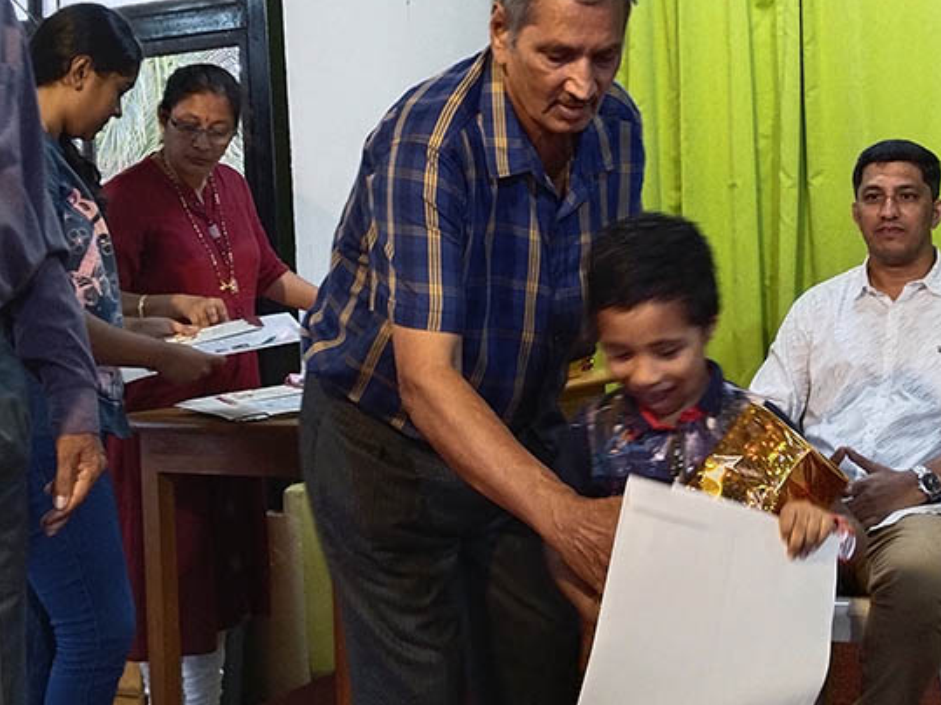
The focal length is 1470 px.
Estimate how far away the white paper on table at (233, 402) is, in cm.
283.8
